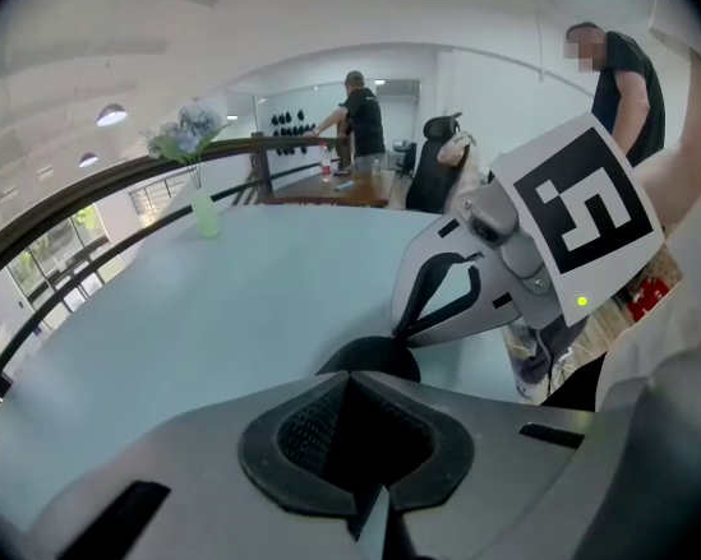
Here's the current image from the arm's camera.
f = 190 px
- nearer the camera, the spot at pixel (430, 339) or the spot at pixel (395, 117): the spot at pixel (430, 339)
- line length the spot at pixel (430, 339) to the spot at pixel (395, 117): 5245 mm
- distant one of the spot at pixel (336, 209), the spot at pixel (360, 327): the spot at pixel (336, 209)
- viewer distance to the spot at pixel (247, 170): 2463 mm
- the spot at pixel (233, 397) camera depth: 143 mm
